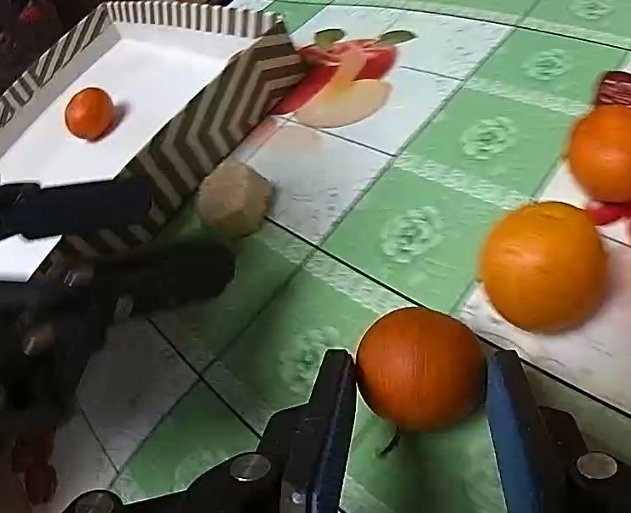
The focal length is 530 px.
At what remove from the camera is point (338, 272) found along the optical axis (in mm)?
175

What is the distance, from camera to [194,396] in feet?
0.551

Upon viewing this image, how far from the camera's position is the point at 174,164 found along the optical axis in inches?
8.72

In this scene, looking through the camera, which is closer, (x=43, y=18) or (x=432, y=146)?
(x=432, y=146)

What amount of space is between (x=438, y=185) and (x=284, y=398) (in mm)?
89

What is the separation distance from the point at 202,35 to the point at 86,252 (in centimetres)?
16.0

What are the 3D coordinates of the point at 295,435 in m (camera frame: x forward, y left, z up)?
(0.093, 0.004, -0.032)

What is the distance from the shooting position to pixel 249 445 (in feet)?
0.489

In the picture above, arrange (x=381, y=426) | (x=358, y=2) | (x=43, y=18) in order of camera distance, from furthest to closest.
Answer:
(x=43, y=18) → (x=358, y=2) → (x=381, y=426)

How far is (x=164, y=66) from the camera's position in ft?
1.056

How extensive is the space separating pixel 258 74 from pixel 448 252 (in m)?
0.131

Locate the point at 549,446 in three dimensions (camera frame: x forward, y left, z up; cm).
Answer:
(8.0, -3.9, -3.3)

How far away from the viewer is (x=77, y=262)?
119 millimetres

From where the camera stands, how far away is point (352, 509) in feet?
0.412

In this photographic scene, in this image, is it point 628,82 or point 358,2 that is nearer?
point 628,82

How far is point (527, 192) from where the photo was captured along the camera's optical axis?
0.524ft

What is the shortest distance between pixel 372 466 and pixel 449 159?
0.361 ft

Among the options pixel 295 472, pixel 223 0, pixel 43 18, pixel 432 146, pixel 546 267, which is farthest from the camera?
pixel 43 18

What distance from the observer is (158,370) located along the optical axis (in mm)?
181

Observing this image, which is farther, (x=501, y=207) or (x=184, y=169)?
(x=184, y=169)

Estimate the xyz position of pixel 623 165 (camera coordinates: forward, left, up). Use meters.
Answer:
(0.128, -0.086, 0.026)

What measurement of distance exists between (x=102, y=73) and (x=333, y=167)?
9.87 inches

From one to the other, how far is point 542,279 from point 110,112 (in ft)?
0.890
